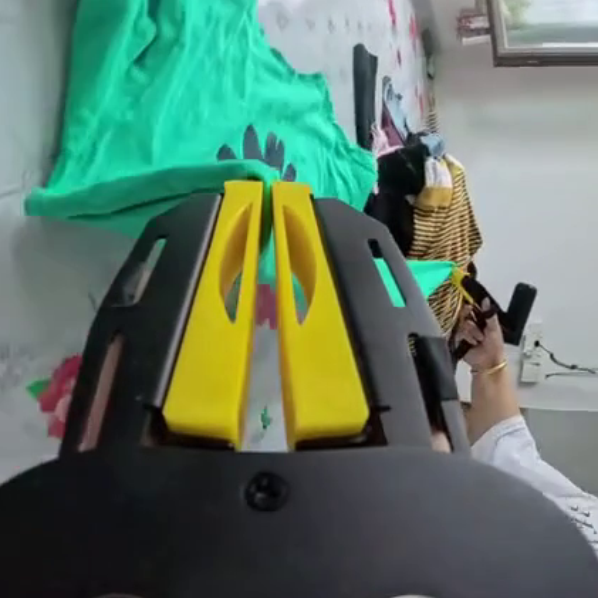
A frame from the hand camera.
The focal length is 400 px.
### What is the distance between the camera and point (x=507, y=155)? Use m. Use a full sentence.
The range from the camera to point (x=507, y=155) is 2.107 meters.

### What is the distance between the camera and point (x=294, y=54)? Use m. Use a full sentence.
The range from the camera to point (x=294, y=54) is 0.553 meters.

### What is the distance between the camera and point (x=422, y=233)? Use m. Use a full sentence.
The range from the camera to point (x=422, y=233) is 1.061 meters.

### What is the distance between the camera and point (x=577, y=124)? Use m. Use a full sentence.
The range from the camera to point (x=577, y=124) is 1.903 meters.

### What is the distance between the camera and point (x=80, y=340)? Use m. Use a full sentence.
The range from the camera to point (x=80, y=340) is 0.297 meters.

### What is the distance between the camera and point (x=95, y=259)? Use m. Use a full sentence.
The range from the camera to point (x=95, y=259) is 0.298 meters.

